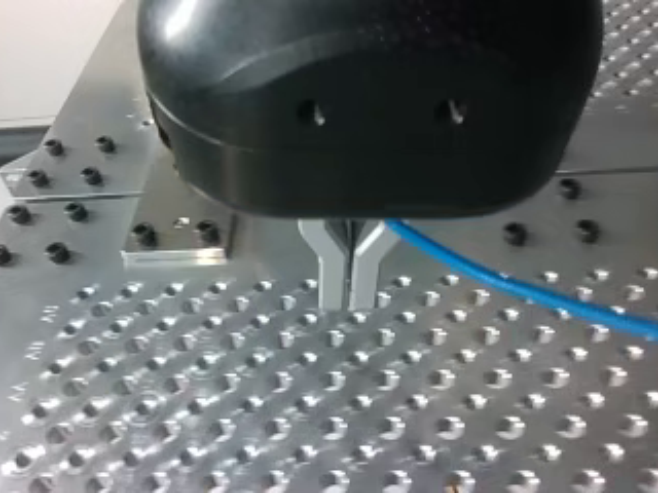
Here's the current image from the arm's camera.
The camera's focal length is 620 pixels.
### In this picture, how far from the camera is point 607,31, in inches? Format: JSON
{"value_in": 16.5}

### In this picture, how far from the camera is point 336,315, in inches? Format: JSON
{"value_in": 10.1}

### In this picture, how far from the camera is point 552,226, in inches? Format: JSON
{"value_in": 11.3}

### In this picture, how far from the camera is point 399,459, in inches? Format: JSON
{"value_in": 8.2}

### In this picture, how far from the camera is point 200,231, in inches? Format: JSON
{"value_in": 11.3}

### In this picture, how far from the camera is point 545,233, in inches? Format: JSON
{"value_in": 11.2}

